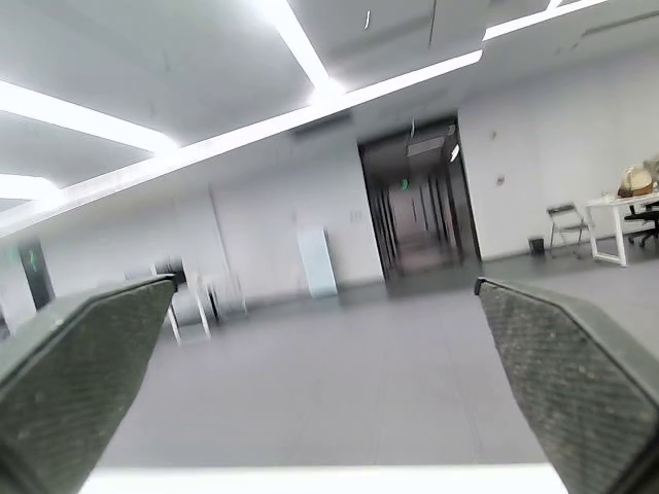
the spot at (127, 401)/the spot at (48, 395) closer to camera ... the spot at (48, 395)
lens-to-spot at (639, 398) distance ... 5 cm
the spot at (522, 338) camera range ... 7 cm
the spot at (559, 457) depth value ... 6 cm
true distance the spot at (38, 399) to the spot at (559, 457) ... 10 cm
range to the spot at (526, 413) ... 7 cm
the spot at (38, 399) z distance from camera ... 5 cm
